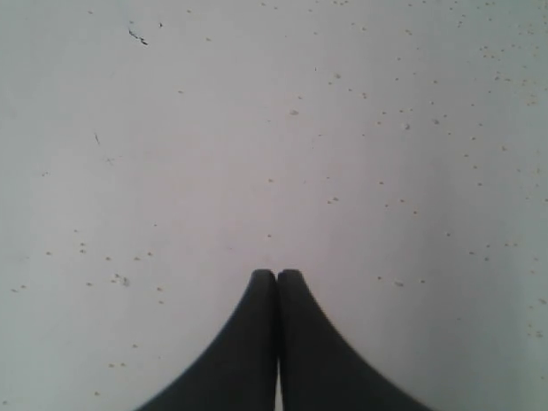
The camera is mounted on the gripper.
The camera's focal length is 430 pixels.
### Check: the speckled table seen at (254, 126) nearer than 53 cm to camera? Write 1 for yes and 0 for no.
1

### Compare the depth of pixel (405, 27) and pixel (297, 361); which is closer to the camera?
pixel (297, 361)

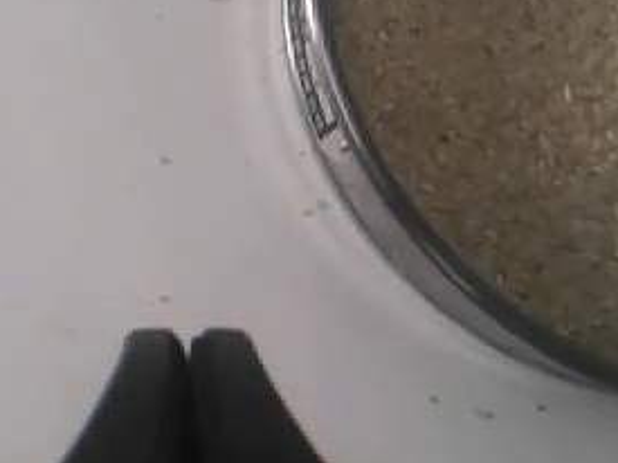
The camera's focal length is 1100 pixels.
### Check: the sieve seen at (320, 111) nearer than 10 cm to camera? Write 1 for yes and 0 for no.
0

